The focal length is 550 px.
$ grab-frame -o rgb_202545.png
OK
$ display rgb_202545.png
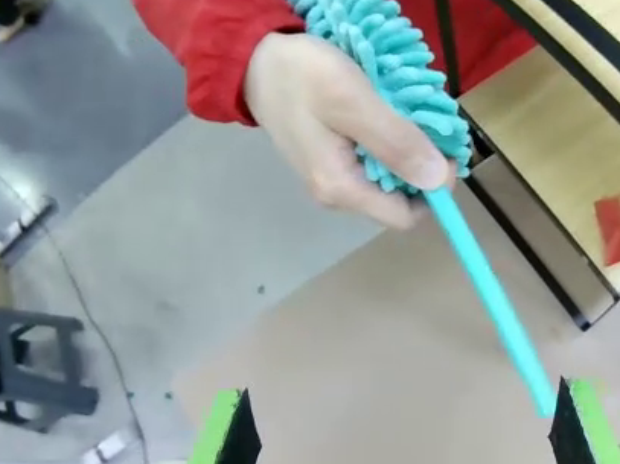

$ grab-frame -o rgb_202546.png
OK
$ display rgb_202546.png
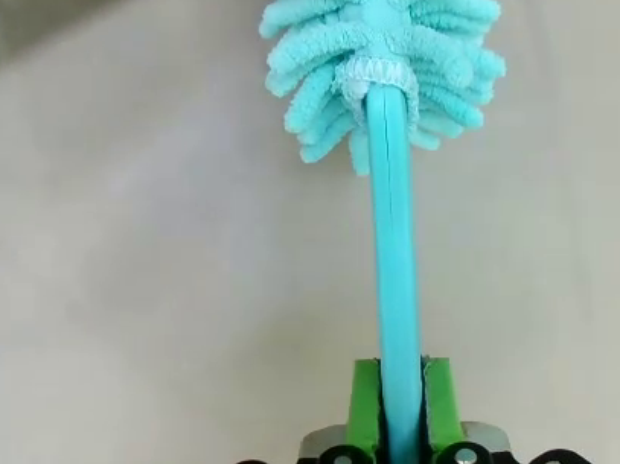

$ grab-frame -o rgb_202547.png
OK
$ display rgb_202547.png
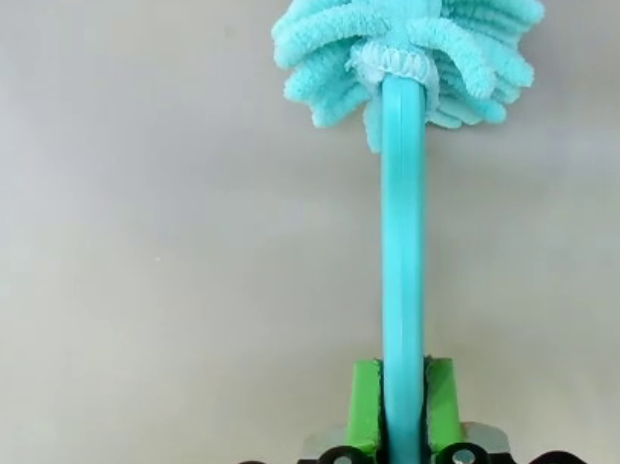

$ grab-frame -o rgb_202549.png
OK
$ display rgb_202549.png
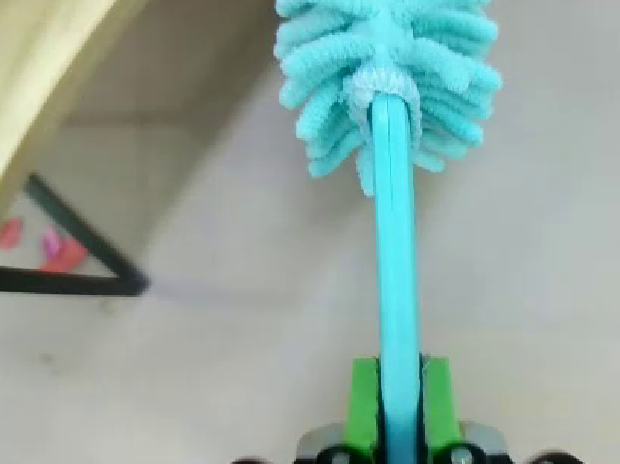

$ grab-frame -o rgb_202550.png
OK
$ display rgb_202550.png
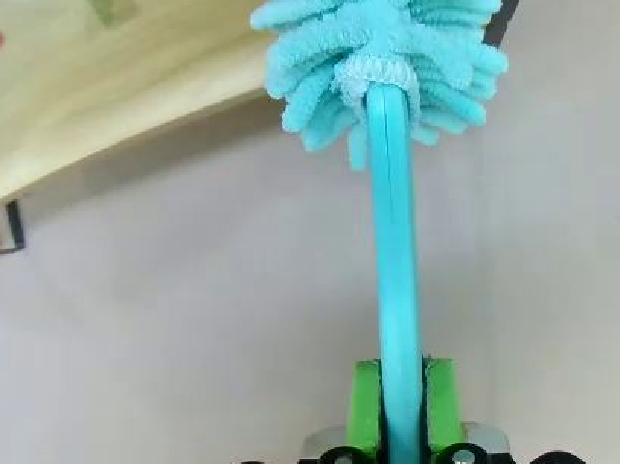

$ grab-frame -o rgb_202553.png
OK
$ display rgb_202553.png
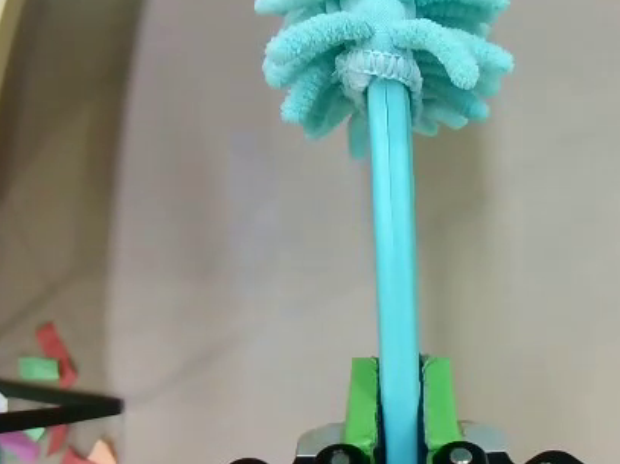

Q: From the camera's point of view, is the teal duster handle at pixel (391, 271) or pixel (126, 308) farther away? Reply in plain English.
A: Probably pixel (126, 308).
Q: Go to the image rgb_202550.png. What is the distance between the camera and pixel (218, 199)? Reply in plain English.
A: That's 16.3 inches.
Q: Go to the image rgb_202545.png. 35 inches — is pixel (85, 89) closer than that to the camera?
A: no
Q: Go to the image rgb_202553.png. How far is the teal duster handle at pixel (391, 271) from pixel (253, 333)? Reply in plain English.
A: Around 9.6 inches.
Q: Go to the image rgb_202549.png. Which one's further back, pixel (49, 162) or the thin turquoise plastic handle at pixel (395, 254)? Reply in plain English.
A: Pixel (49, 162) is further.
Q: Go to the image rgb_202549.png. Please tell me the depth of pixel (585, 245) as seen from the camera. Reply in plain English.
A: The depth is 11.1 inches.
